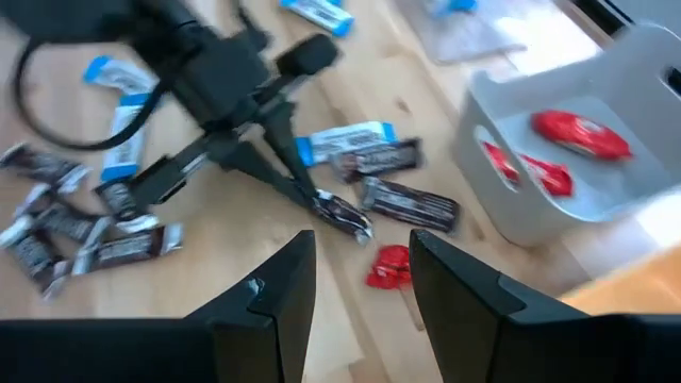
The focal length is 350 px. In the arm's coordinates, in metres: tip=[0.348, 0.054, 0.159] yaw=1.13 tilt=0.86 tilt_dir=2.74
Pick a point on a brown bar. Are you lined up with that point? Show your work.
Brown bar: pixel (419, 207)
Going straight down, the gripper lands at: (363, 323)
Offset right in the picture ≈ 0.049 m
Offset up in the picture ≈ 0.091 m
Picture right, in the arm's axes = (cos(yaw), sin(yaw)) = (cos(1.13), sin(1.13)) = (0.427, 0.904)
Picture up, in the arm's axes = (-sin(yaw), cos(yaw)) = (-0.904, 0.427)
Move = offset right × picture right + offset up × picture up = 0.049 × (0.427, 0.904) + 0.091 × (-0.904, 0.427) = (-0.061, 0.083) m
Goal = tip + move = (0.348, 0.054) + (-0.061, 0.083) = (0.287, 0.137) m
Length of the move = √((-0.061)² + 0.083²) = 0.103 m
Lined up (within 0.02 m)? 0.103 ≥ 0.02, so no
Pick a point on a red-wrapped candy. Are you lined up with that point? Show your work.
Red-wrapped candy: pixel (551, 171)
Going straight down, the gripper lands at: (363, 323)
Offset right in the picture ≈ 0.166 m
Offset up in the picture ≈ 0.121 m
Picture right, in the arm's axes = (cos(yaw), sin(yaw)) = (cos(1.13), sin(1.13)) = (0.427, 0.904)
Picture up, in the arm's axes = (-sin(yaw), cos(yaw)) = (-0.904, 0.427)
Move = offset right × picture right + offset up × picture up = 0.166 × (0.427, 0.904) + 0.121 × (-0.904, 0.427) = (-0.039, 0.202) m
Goal = tip + move = (0.348, 0.054) + (-0.039, 0.202) = (0.309, 0.256) m
Length of the move = √((-0.039)² + 0.202²) = 0.206 m
Lined up (within 0.02 m)? 0.206 ≥ 0.02, so no
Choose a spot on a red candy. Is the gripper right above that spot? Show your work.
Red candy: pixel (566, 128)
Going straight down, the gripper lands at: (363, 323)
Offset right in the picture ≈ 0.189 m
Offset up in the picture ≈ 0.164 m
Picture right, in the arm's axes = (cos(yaw), sin(yaw)) = (cos(1.13), sin(1.13)) = (0.427, 0.904)
Picture up, in the arm's axes = (-sin(yaw), cos(yaw)) = (-0.904, 0.427)
Move = offset right × picture right + offset up × picture up = 0.189 × (0.427, 0.904) + 0.164 × (-0.904, 0.427) = (-0.068, 0.241) m
Goal = tip + move = (0.348, 0.054) + (-0.068, 0.241) = (0.280, 0.295) m
Length of the move = √((-0.068)² + 0.241²) = 0.250 m
Lined up (within 0.02 m)? 0.250 ≥ 0.02, so no
